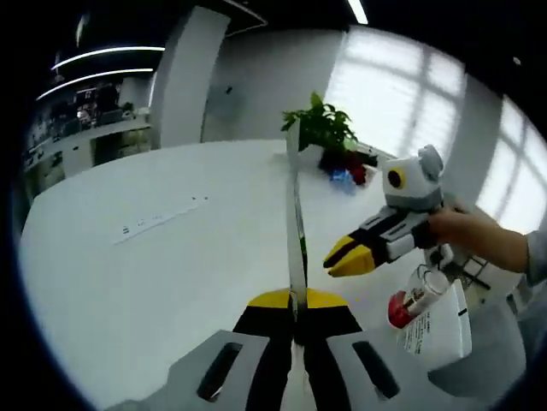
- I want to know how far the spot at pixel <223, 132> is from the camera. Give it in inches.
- approx. 104.6 inches
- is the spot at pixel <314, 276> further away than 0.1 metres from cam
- yes
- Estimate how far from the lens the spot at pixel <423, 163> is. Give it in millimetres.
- approx. 171 millimetres
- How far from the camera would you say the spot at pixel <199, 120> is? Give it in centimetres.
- approx. 217.0 centimetres
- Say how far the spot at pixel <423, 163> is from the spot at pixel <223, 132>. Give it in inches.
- approx. 120.6 inches
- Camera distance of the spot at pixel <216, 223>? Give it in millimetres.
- approx. 362 millimetres
